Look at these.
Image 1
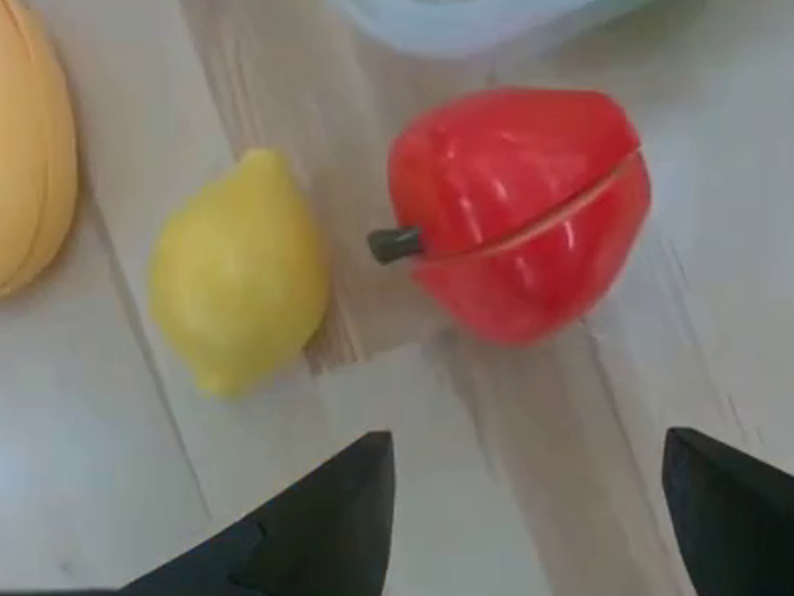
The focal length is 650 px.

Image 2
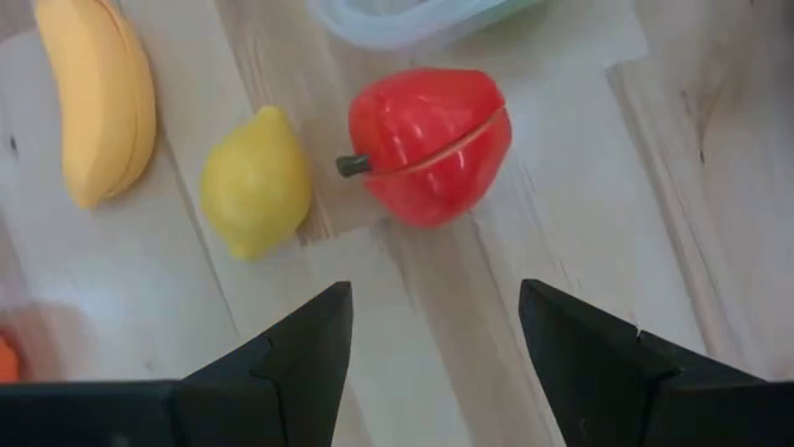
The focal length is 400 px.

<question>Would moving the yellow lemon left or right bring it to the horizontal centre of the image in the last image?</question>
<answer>right</answer>
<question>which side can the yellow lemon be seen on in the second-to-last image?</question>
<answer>left</answer>
